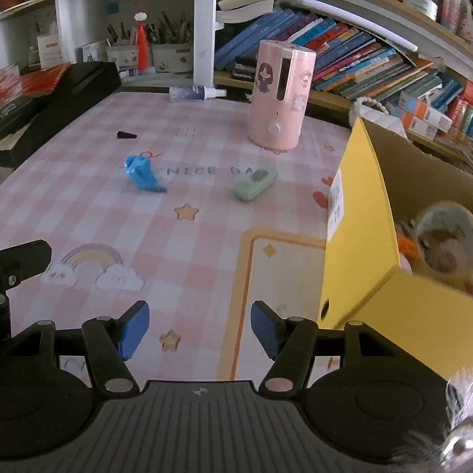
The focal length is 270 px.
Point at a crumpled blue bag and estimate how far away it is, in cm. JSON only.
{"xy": [143, 175], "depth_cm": 29.6}
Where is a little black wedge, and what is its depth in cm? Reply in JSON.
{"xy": [126, 135], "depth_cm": 40.2}
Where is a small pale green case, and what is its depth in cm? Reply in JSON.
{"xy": [255, 184], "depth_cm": 30.5}
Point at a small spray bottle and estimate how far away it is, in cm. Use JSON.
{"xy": [195, 93], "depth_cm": 49.6}
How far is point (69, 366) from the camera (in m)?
0.183
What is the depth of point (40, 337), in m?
0.072
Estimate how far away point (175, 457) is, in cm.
3.5
